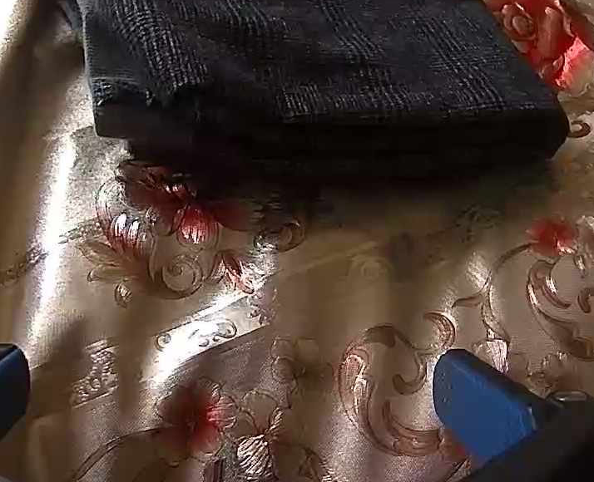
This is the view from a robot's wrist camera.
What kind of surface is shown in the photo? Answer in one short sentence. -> It is a shiny fabric or cover with a floral and scroll pattern.
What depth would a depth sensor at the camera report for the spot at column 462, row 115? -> That's 10.2 inches.
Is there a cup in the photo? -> No, there is no cup.
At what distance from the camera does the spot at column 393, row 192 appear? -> Looks like 10.7 inches.
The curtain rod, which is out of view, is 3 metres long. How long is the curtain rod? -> 3 metres
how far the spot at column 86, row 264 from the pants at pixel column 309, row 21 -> About 5.7 inches.
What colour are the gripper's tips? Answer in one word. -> Blue
